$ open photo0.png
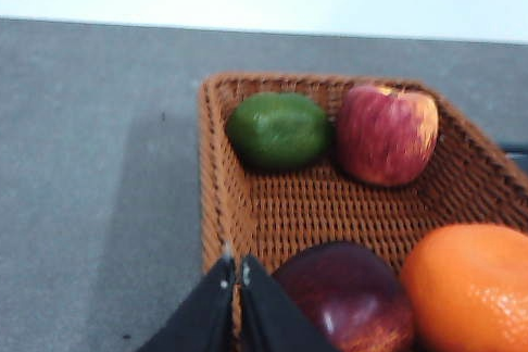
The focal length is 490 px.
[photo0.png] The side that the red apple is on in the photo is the right.
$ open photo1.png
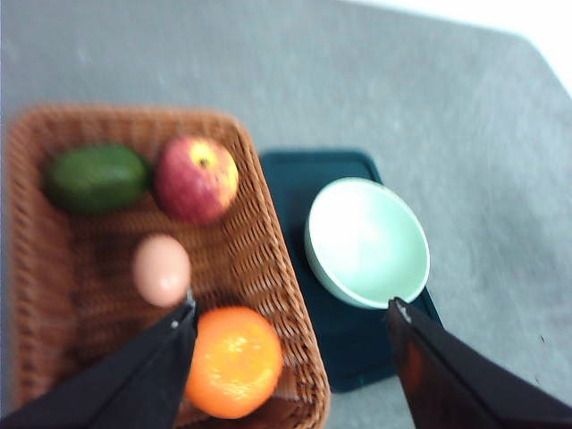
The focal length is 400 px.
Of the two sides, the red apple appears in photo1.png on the left.
